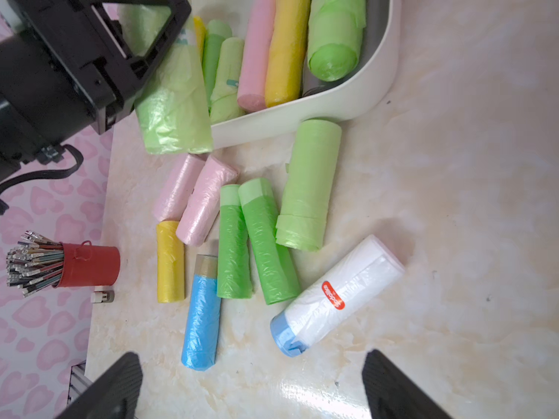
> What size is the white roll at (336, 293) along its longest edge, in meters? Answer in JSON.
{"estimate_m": 0.145}
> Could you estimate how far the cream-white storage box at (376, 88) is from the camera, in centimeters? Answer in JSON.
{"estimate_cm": 24.6}
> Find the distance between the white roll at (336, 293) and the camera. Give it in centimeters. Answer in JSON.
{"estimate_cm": 24.2}
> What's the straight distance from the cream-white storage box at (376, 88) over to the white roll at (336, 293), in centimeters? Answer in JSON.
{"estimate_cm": 19.2}
